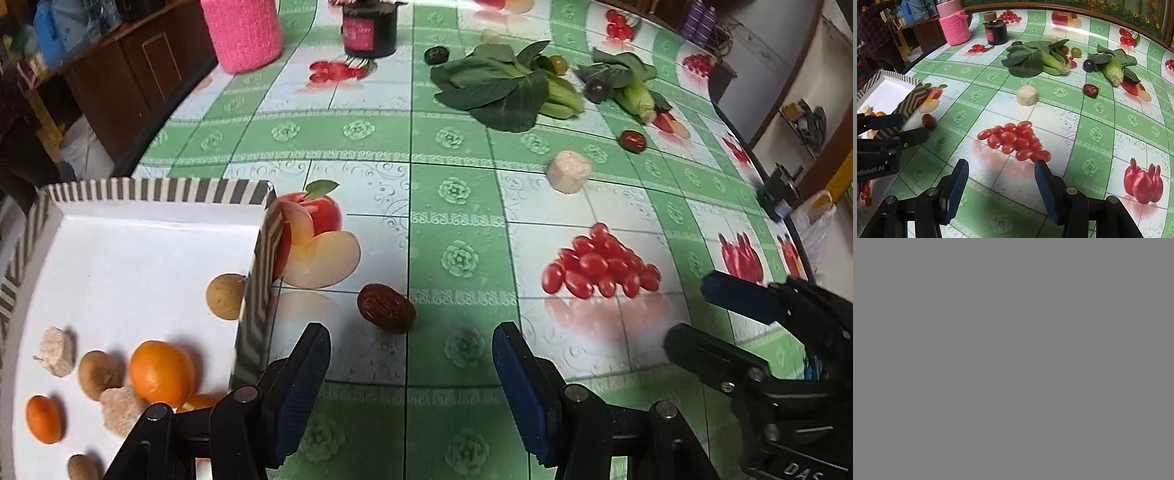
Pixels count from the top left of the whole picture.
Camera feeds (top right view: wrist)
In reality, the pale chunk seen at 1027,95 is 3 cm wide.
